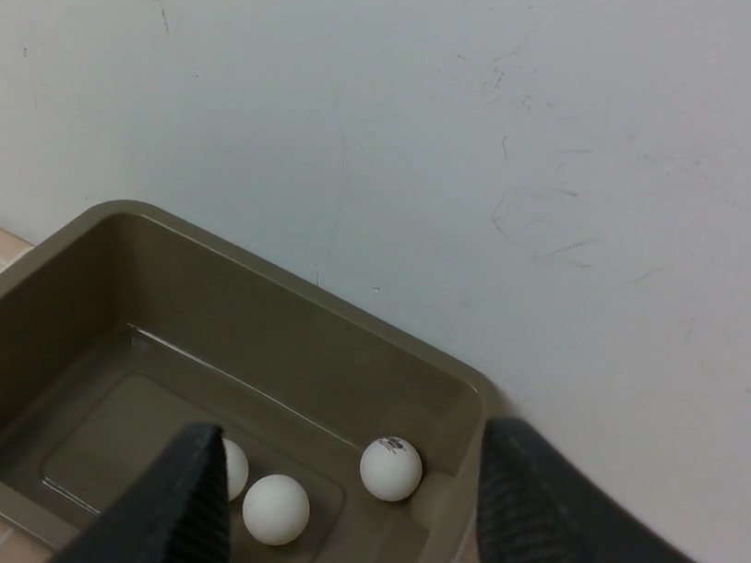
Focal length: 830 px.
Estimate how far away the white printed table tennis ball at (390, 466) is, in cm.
51.9
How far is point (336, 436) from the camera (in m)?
0.58
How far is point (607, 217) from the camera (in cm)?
43.6
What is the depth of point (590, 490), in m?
0.09
